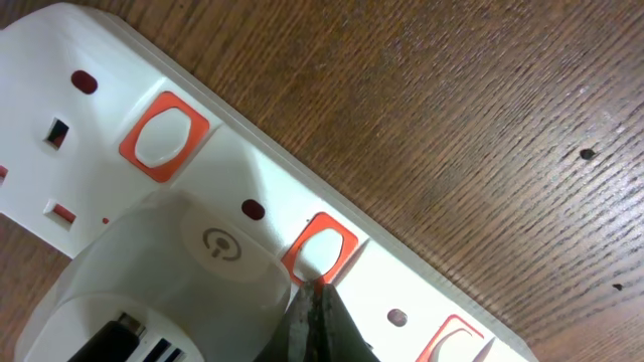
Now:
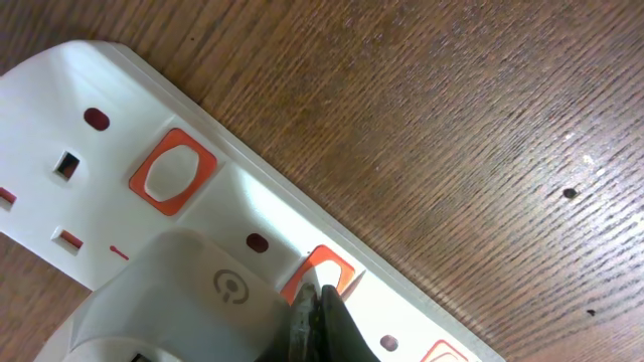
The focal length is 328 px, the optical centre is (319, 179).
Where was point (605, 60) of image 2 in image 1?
[620, 3]
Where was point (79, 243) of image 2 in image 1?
[72, 217]
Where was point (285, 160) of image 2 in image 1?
[281, 130]
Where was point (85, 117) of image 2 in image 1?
[72, 80]
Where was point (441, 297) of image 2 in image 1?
[452, 274]
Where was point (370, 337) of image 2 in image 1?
[376, 312]
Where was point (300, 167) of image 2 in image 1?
[297, 137]
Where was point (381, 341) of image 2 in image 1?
[388, 315]
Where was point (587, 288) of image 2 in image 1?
[611, 259]
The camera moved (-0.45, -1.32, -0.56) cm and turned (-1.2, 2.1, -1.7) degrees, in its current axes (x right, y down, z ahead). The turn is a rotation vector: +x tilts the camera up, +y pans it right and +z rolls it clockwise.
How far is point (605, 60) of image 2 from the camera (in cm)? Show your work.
Same point in image 1: (620, 3)
Lens distortion: small
With the camera's turn undone = (620, 3) rotated by (1.2, -2.1, 1.7) degrees = (607, 9)
Disparity in y = 9 − 60 = -51 px
Pixels from centre = 9 − 179 = -170 px
Depth = (focal length × move down − pixels from centre × move ahead) ÷ disparity = (328 × (-1.32) − (-170) × (-0.56)) ÷ (-51) = (-432.96 − 95.2) ÷ (-51) = -528.16 ÷ (-51) = 10.4 cm
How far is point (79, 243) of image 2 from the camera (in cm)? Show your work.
Same point in image 1: (72, 217)
Lens distortion: small
With the camera's turn undone = (72, 217) rotated by (1.2, -2.1, 1.7) degrees = (52, 203)
Disparity in y = 203 − 243 = -40 px
Pixels from centre = 203 − 179 = 24 px
Depth = (focal length × move down − pixels from centre × move ahead) ÷ disparity = (328 × (-1.32) − 24 × (-0.56)) ÷ (-40) = (-432.96 − (-13.44)) ÷ (-40) = -419.52 ÷ (-40) = 10.5 cm
